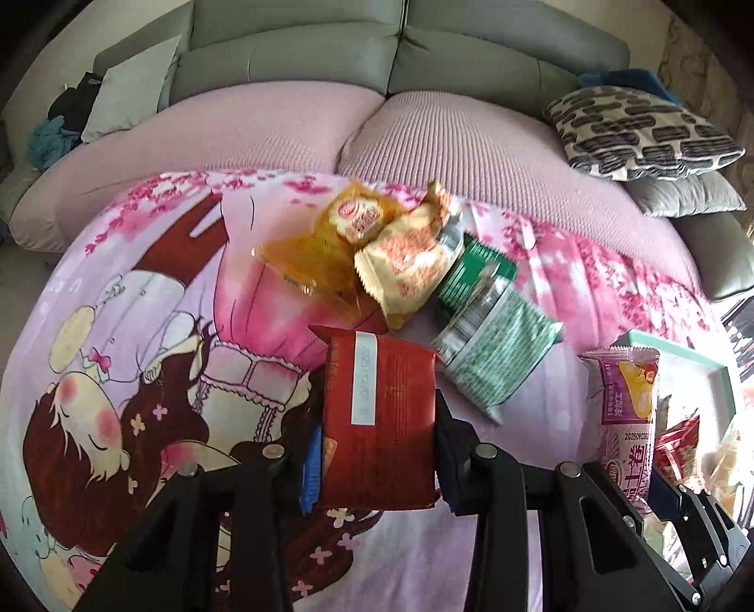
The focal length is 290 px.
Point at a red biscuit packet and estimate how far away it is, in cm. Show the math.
Position in the image: (378, 422)
Edges: (323, 418), (434, 416)
Size in the image = sqrt((434 - 323)^2 + (418 - 416)^2) = 111 px
Actual size: about 4.0 cm
Depth = focal length * actual size / size in the image = 290 * 4.0 / 111 = 10.5 cm
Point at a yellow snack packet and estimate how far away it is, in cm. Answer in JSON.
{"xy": [318, 262], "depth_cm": 16.6}
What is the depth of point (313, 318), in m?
0.181
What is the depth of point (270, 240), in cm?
20.8
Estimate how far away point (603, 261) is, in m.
0.249
